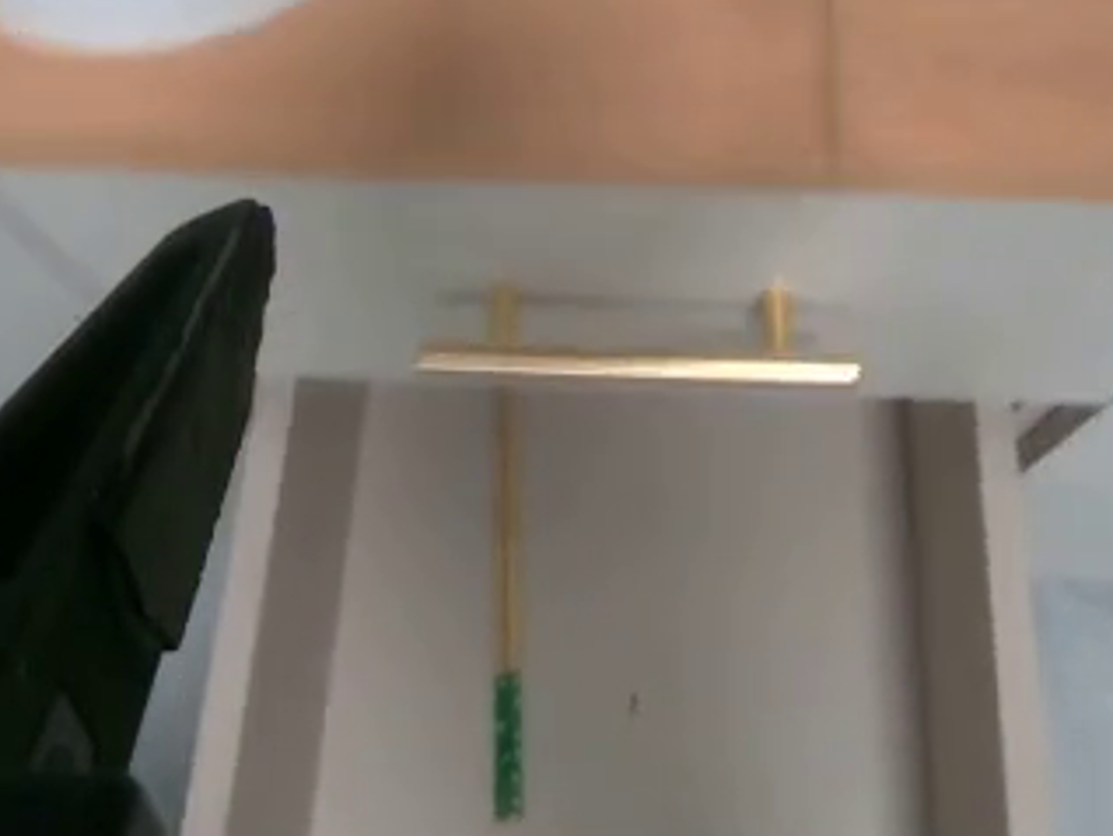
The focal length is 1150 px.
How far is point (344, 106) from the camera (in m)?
0.302
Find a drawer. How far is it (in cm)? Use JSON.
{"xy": [785, 729], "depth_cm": 61.1}
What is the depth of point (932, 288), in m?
0.421
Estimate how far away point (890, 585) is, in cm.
64.2
